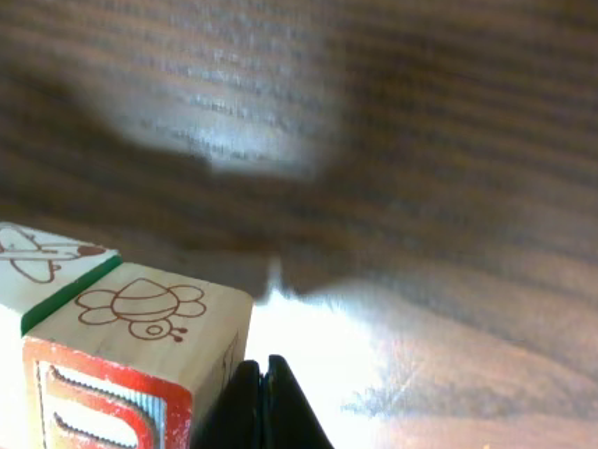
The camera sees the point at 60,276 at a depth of 3.3 inches.
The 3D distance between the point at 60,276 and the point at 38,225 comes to 1.4 inches.
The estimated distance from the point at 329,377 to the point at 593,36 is 3.6 inches.
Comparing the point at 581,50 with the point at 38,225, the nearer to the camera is the point at 581,50.
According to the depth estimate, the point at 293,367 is 4.7 inches from the camera.
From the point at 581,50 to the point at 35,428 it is 4.8 inches.
